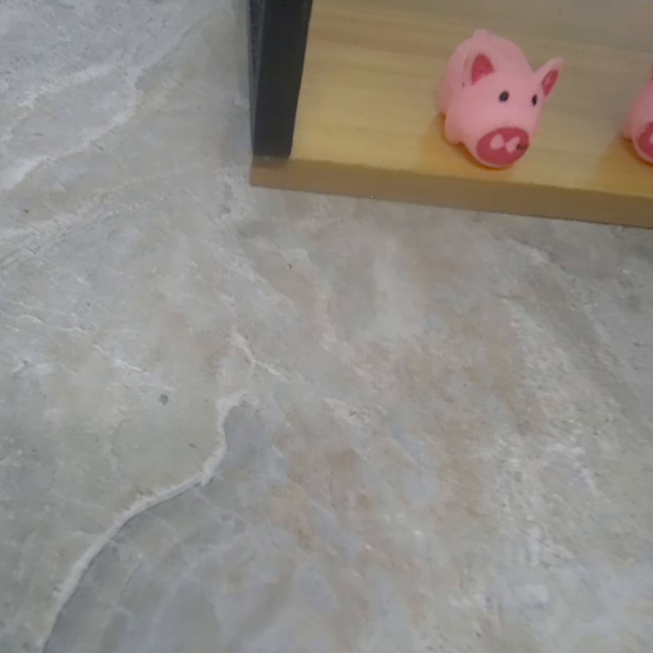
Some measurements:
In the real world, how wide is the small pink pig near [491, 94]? about 0.036 m
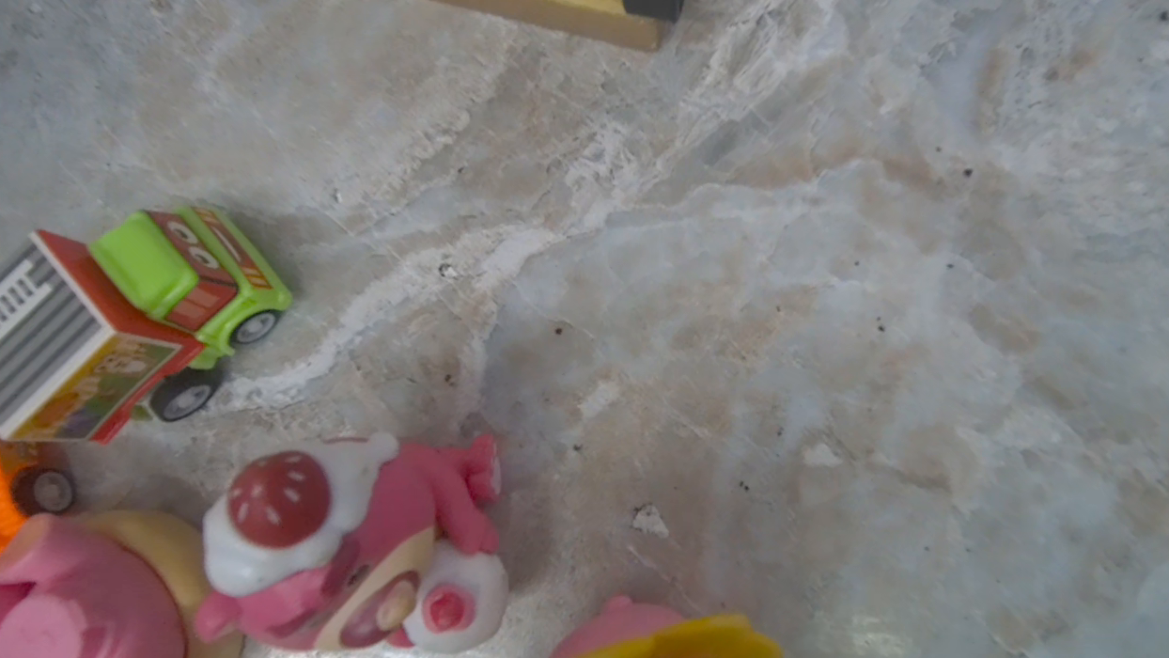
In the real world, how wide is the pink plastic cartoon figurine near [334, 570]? about 0.035 m
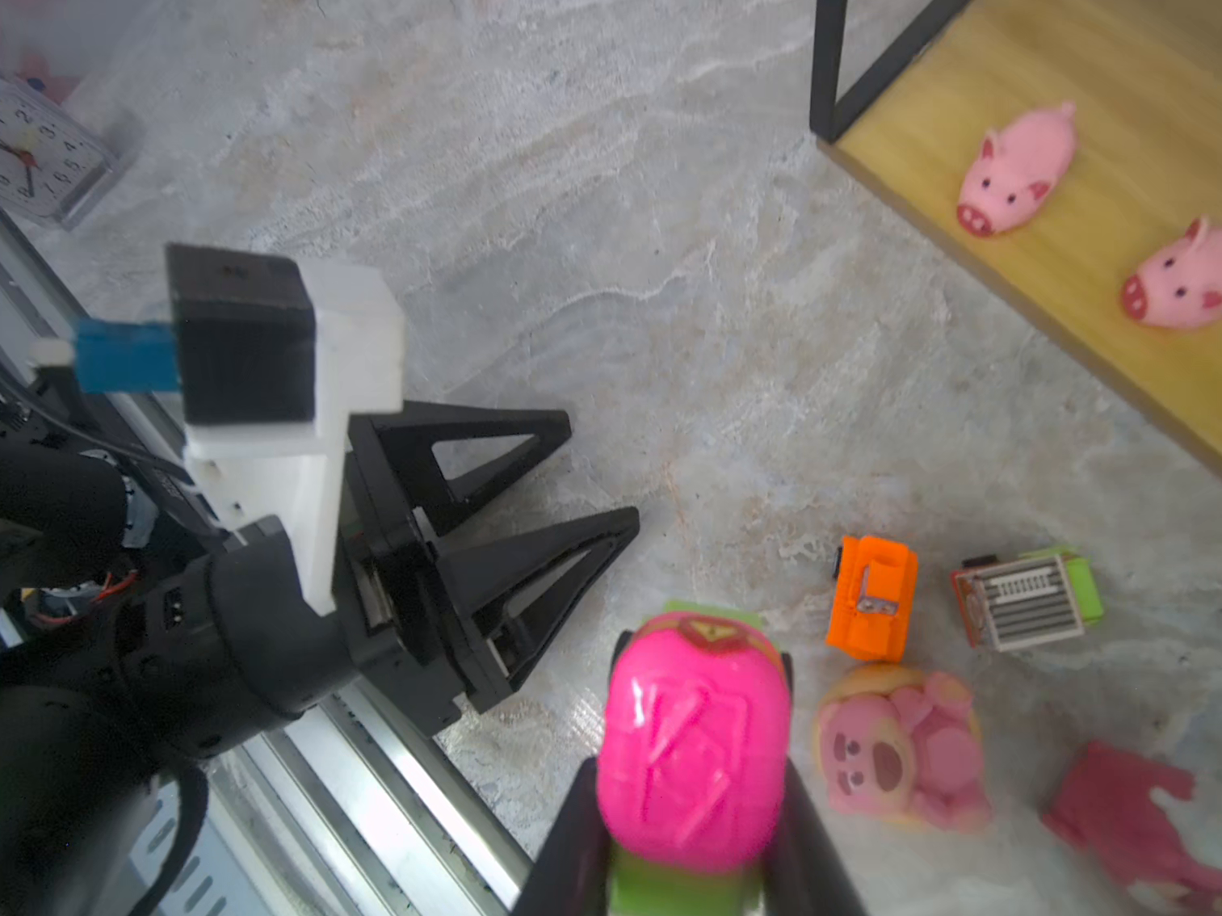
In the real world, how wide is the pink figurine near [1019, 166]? about 0.031 m
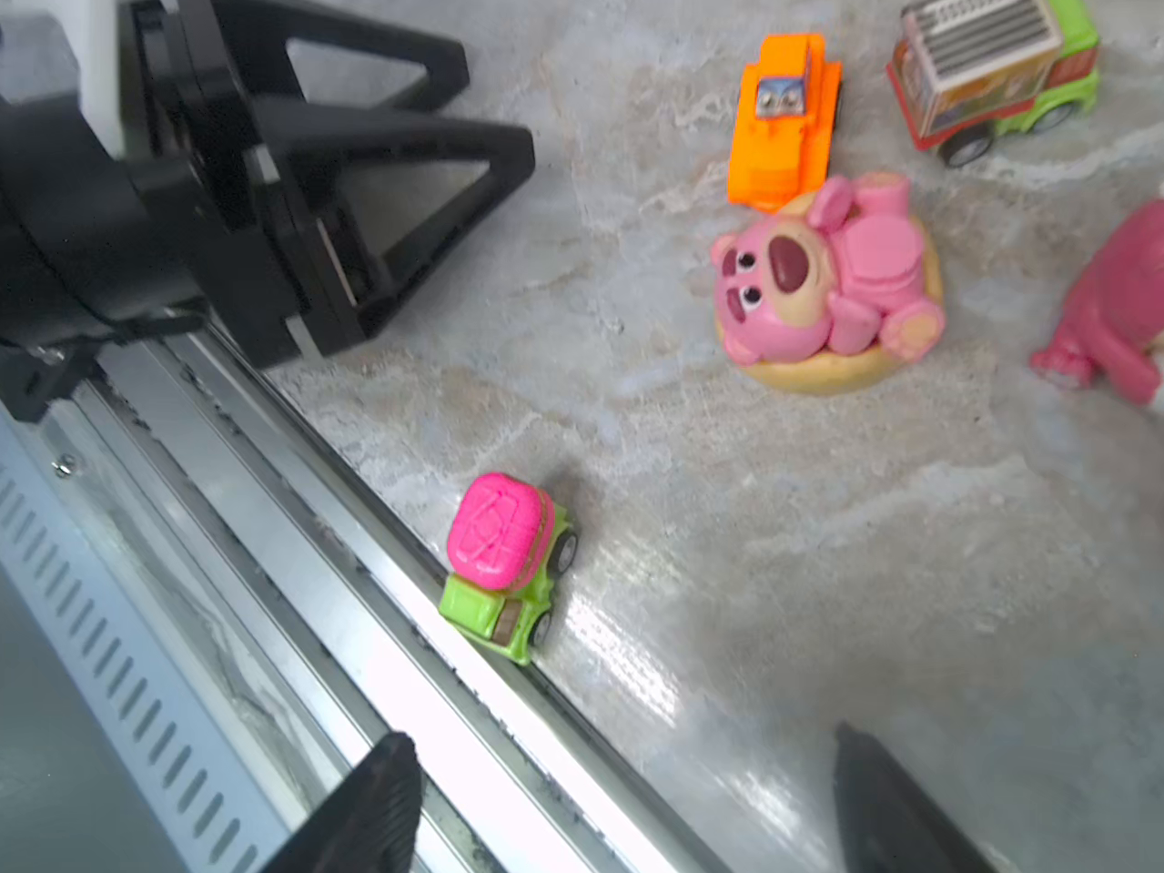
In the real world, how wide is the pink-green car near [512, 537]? about 0.033 m
